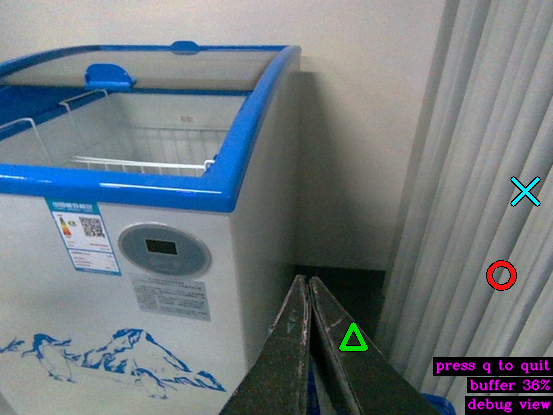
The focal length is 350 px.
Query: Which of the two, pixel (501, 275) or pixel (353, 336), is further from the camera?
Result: pixel (501, 275)
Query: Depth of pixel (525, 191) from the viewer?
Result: approx. 418 millimetres
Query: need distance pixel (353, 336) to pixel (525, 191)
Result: approx. 454 millimetres
